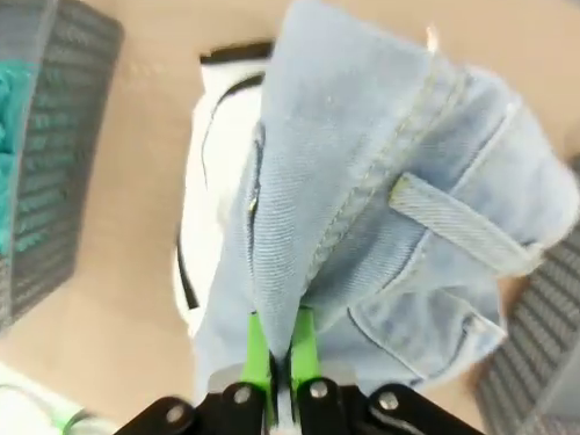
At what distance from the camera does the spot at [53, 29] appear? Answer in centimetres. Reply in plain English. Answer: Relative to the camera, the spot at [53, 29] sits at a depth of 25 centimetres.
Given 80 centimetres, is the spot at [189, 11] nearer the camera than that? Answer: yes
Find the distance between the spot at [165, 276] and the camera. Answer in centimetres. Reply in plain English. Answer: Seen from the camera, the spot at [165, 276] lies at a depth of 41 centimetres.
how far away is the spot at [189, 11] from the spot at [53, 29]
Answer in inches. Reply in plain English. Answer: A straight line from the spot at [53, 29] to the spot at [189, 11] would be 5 inches long.
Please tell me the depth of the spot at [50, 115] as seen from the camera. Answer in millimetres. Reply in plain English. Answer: From where the picture was taken, the spot at [50, 115] is about 288 millimetres away.
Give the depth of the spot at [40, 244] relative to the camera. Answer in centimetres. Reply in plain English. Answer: The camera is separated from the spot at [40, 244] by 33 centimetres.
